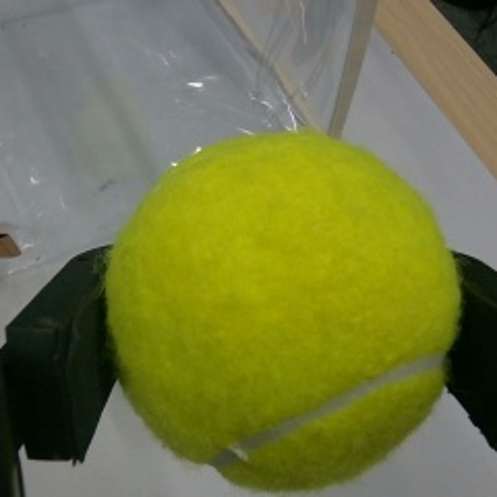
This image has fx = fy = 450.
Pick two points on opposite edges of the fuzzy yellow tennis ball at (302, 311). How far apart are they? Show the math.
Actual size: about 6.3 cm
Endpoints: (106, 311), (460, 311)
Apparent size = 460 - 106 = 354 px
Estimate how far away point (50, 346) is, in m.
0.068
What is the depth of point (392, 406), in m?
0.071
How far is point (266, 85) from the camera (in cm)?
35.0
